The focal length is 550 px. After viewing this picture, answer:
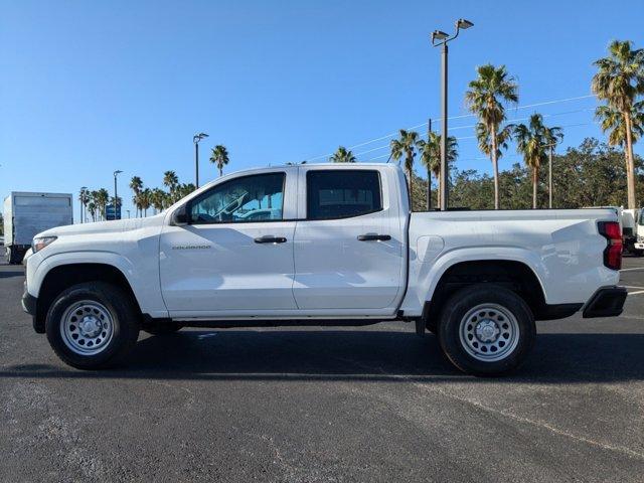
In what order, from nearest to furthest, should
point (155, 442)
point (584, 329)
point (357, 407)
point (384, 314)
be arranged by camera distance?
point (155, 442) < point (357, 407) < point (384, 314) < point (584, 329)

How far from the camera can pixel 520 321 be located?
209 inches

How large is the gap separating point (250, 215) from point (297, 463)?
274 cm

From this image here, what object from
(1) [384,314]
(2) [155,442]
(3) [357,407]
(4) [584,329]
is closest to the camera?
(2) [155,442]

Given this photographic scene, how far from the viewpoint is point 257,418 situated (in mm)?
4387

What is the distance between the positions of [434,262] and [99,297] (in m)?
3.37

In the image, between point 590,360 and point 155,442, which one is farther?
point 590,360

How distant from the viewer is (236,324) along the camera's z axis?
565 cm

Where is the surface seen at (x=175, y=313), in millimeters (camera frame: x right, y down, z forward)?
(-1481, 728, 5609)

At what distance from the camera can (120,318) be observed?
5.62 m

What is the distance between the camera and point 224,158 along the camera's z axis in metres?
52.2

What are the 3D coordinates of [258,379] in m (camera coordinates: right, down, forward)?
(-0.63, 1.36, 5.44)

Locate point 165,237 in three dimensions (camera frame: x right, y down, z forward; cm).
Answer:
(-157, -4, 558)

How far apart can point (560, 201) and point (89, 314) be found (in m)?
52.7

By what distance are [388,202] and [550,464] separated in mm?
2816

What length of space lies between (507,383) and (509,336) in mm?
451

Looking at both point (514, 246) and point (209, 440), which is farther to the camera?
point (514, 246)

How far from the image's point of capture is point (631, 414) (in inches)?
174

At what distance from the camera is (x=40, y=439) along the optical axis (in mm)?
3998

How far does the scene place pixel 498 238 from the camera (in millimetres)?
5285

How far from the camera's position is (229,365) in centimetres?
602

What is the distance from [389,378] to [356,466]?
6.53ft

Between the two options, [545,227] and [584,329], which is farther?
[584,329]
